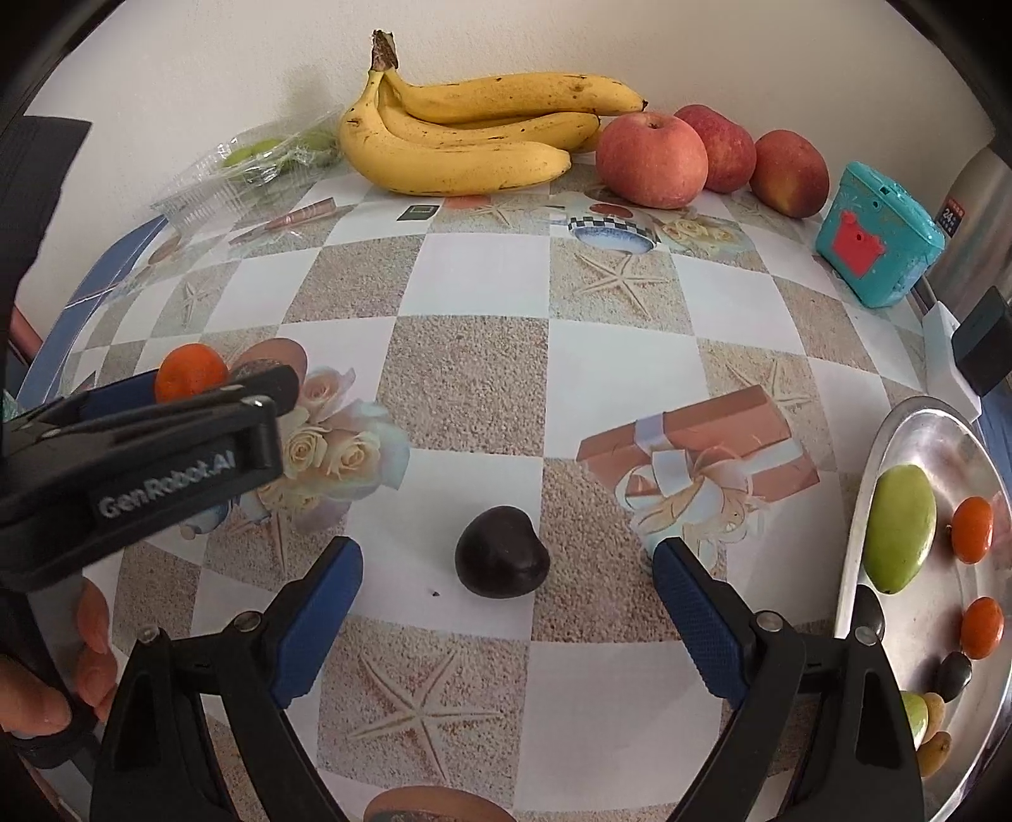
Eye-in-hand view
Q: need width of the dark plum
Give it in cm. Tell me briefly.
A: The dark plum: about 2.5 cm.
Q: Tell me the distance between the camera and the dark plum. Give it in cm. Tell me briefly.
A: About 10.1 cm from the camera.
